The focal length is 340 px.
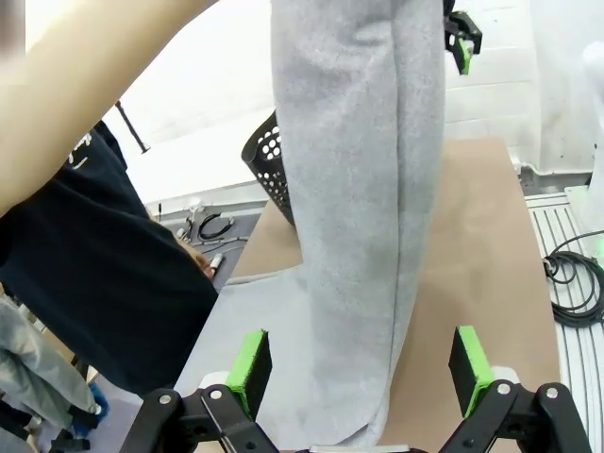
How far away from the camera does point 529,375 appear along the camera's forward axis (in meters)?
0.34

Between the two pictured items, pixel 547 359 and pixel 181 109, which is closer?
pixel 547 359

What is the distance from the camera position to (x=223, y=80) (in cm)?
181.6

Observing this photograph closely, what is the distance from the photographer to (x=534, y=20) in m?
1.09

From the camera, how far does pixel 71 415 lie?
154.8 centimetres

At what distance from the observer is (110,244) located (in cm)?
54.4

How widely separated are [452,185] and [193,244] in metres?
2.20

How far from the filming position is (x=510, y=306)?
0.42m

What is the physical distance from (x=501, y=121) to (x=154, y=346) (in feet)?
5.90

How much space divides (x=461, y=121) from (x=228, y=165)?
1222mm

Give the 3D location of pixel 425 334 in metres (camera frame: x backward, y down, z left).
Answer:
(-0.446, 0.148, -0.175)

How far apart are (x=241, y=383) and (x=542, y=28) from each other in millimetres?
1816

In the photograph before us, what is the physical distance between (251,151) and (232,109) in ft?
4.66

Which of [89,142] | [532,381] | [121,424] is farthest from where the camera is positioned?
[121,424]

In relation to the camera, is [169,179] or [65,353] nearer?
[169,179]

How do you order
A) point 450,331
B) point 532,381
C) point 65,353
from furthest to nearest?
point 65,353 → point 450,331 → point 532,381

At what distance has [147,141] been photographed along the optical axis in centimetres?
228.9

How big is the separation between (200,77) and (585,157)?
2312 millimetres

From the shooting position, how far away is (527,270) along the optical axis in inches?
17.56

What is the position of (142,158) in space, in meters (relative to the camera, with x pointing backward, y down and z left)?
(-1.712, -0.396, 0.869)

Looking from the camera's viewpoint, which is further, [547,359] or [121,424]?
[121,424]

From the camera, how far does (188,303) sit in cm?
68.7

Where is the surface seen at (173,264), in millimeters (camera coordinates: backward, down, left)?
(-672, 72, 265)
